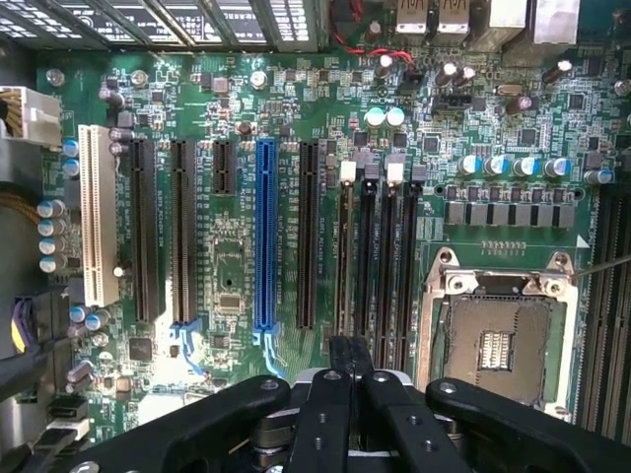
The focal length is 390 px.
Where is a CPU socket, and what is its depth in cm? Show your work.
Pixel: (493, 334)
Opposite edges: (419, 326), (574, 336)
Span in pixels = sqrt((574 - 419)^2 + (336 - 326)^2) = 155 px
Actual span ≈ 7.7 cm
Distance = focal length * actual span / span in pixels = 390 * 7.7 / 155 = 19.4 cm
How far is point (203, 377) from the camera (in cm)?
20.1
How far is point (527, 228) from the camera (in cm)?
18.6
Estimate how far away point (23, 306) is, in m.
0.171
